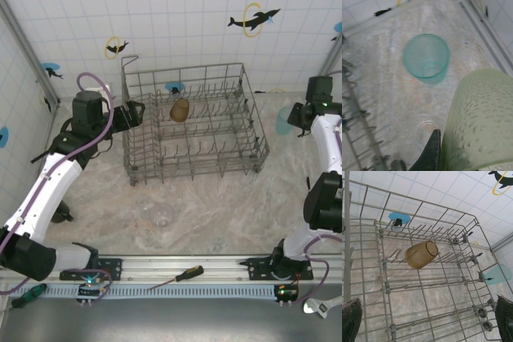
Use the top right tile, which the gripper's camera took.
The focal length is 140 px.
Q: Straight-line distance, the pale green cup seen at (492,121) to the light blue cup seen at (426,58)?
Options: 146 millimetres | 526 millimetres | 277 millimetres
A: 277 millimetres
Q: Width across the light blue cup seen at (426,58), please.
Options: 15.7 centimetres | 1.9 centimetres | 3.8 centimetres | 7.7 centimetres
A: 7.7 centimetres
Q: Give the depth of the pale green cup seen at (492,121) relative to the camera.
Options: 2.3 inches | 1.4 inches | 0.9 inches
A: 2.3 inches
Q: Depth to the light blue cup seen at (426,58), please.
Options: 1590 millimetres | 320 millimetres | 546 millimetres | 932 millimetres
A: 320 millimetres
